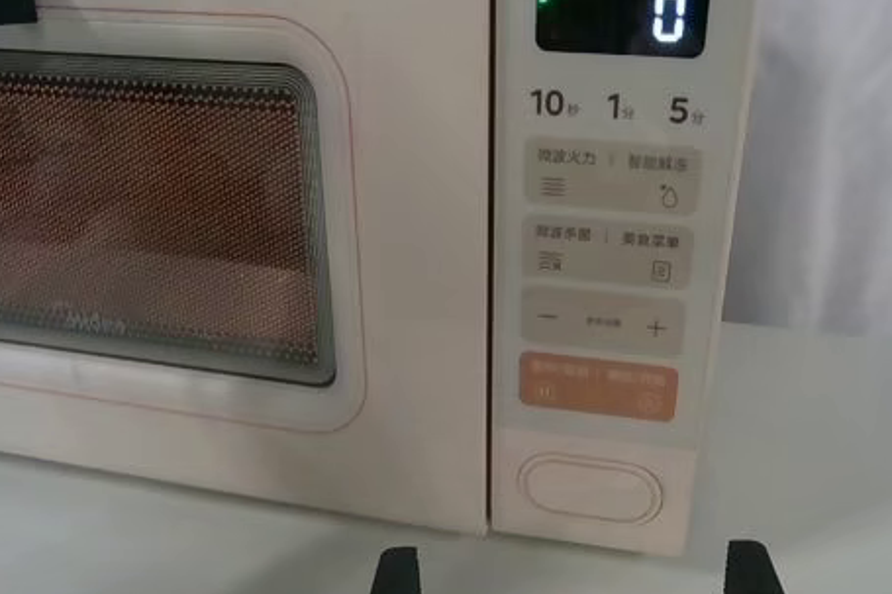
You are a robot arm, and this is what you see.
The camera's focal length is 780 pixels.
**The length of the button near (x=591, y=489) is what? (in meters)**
0.057 m

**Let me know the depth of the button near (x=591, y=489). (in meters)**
0.304 m

